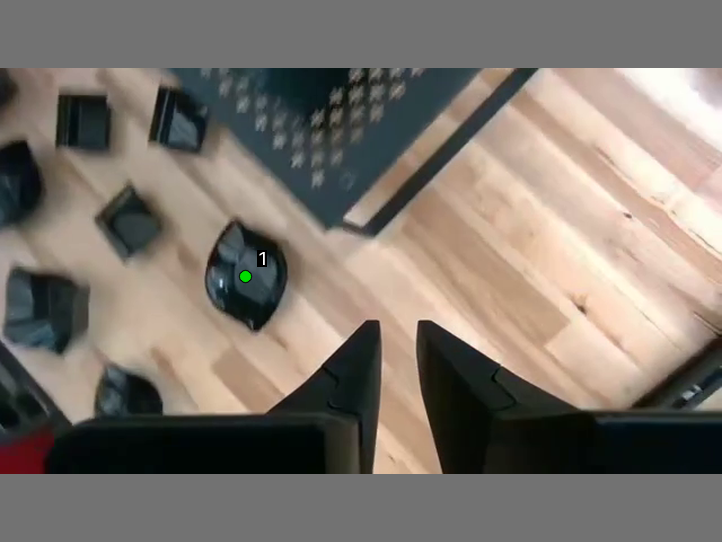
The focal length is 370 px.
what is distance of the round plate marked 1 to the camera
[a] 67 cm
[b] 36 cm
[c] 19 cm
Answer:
b
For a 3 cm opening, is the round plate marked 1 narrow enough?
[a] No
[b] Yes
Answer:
a
